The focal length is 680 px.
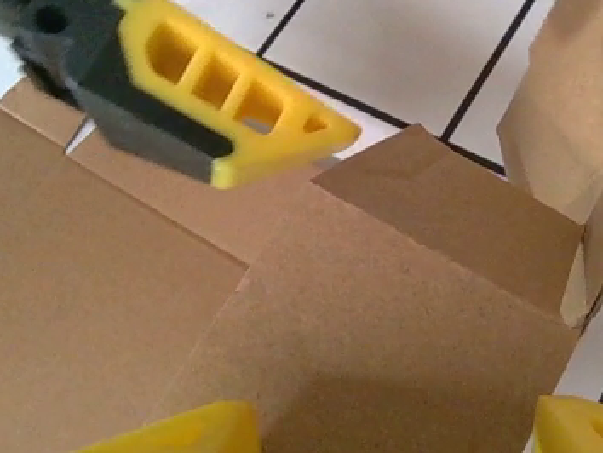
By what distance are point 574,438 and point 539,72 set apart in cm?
15.0

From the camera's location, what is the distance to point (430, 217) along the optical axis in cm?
11.1

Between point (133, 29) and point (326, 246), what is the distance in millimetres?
69

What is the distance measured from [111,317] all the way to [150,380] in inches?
1.31

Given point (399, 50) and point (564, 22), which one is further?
point (399, 50)

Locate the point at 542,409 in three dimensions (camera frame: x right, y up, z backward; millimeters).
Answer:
(31, -24, -85)

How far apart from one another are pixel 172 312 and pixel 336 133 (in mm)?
142

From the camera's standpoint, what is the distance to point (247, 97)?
0.156 metres

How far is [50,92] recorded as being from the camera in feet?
0.593

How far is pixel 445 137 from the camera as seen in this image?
0.277 meters

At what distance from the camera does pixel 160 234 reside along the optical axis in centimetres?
29.2

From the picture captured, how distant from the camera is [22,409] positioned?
287mm

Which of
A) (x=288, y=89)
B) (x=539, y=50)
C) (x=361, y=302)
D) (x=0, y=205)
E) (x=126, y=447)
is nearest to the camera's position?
(x=126, y=447)

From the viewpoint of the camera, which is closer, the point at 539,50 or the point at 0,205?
the point at 539,50

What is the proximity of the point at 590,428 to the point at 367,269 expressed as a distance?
0.039 m

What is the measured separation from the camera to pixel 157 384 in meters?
0.270

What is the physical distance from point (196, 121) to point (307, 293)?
6.1cm

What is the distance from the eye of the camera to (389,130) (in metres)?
0.285

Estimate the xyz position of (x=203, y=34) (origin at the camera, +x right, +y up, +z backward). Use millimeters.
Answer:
(-21, 42, -147)

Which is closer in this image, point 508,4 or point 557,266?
point 557,266

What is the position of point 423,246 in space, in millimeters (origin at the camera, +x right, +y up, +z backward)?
(19, -3, -102)

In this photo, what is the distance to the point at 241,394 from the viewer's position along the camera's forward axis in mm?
101

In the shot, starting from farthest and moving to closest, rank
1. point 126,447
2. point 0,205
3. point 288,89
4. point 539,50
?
point 0,205
point 539,50
point 288,89
point 126,447
